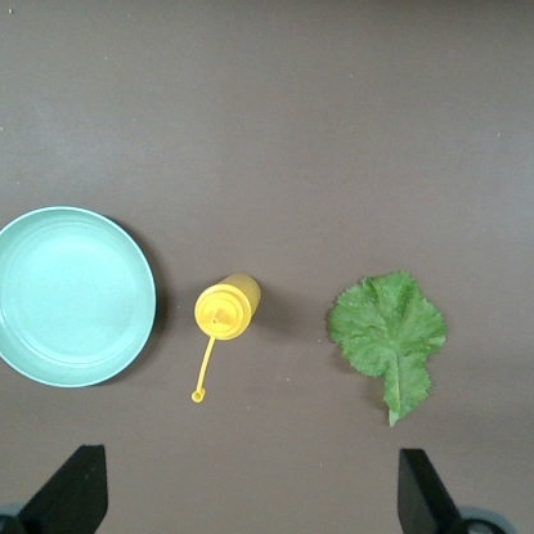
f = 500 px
> If the gripper were to line up with the lettuce seen at 387,332, would it shift left or right?
right
> Camera-to-lettuce seen at 387,332 range (inches)? Leave out the unit.
21.7
